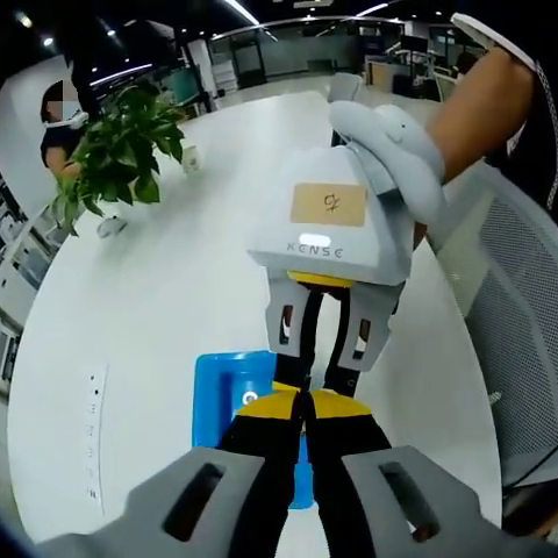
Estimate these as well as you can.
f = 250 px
What is the depth value of the blue container seen at column 235, row 378? -> approx. 11.1 in
Next, the distance between the blue container seen at column 235, row 378 and the tan sticker seen at column 317, row 204. -> approx. 10.4 in
What would the tan sticker seen at column 317, row 204 measure tip to tip? -> approx. 1.0 in
